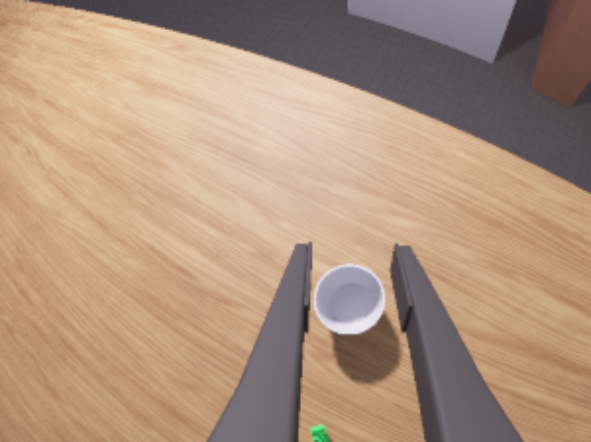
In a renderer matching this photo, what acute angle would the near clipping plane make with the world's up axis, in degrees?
~70°

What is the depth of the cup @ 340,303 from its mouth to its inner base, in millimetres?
~41 millimetres

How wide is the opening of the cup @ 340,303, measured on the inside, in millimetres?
~45 millimetres

